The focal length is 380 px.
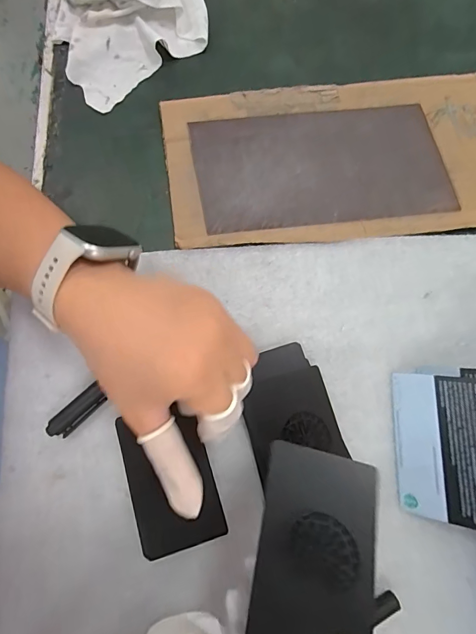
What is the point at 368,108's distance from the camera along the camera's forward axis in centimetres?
30.4

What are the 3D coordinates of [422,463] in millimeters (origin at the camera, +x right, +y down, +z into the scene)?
(116, 89, 284)

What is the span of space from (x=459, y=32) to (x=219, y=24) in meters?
0.21

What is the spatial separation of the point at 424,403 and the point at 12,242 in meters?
0.29

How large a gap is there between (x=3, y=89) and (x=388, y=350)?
4.526 feet

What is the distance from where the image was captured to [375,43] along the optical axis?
0.31 m

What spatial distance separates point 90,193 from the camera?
0.929 ft

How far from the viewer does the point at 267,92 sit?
0.29 metres

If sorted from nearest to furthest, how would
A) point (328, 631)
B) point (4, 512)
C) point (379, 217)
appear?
1. point (328, 631)
2. point (4, 512)
3. point (379, 217)

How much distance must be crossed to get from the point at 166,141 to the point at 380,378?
243mm

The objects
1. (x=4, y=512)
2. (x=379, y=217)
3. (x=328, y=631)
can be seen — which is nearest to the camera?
(x=328, y=631)

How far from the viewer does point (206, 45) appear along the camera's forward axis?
297mm

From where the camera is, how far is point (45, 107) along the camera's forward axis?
0.28m

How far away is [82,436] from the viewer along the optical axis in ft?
0.89

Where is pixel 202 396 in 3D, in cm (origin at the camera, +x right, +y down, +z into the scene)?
(-1.8, 3.5, 19.2)

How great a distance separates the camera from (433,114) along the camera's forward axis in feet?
1.01

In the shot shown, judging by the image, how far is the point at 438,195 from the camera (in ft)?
1.00

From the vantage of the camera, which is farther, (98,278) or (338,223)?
(338,223)

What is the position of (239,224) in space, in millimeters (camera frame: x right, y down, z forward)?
(1, -75, 290)

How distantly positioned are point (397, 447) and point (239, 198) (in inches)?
8.11

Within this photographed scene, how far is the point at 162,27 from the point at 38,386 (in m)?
0.32

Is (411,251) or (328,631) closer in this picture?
(328,631)
